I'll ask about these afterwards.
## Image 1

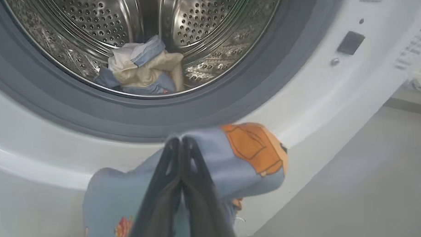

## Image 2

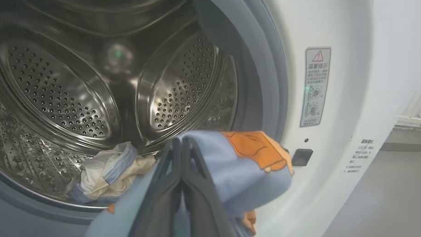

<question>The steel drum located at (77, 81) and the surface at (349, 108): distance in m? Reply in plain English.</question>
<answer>Straight line: 0.509 metres.</answer>
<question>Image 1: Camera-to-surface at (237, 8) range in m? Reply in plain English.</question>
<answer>I'd estimate 0.553 metres.</answer>
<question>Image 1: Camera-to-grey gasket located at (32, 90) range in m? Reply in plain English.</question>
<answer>0.201 metres, roughly.</answer>
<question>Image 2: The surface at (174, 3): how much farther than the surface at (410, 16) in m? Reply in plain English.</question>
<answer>by 0.266 metres</answer>
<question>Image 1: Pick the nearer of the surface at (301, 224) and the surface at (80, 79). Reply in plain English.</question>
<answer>Going with the surface at (80, 79).</answer>
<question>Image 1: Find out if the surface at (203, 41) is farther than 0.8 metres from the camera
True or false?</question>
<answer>false</answer>
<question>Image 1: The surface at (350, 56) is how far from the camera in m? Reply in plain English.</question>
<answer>0.262 metres, roughly.</answer>
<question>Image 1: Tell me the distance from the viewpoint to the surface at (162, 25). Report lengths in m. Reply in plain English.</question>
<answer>Somewhere near 0.528 metres.</answer>
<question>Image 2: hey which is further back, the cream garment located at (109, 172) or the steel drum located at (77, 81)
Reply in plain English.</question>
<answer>The steel drum is further away.</answer>
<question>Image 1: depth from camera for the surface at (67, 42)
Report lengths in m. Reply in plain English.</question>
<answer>Somewhere near 0.463 metres.</answer>
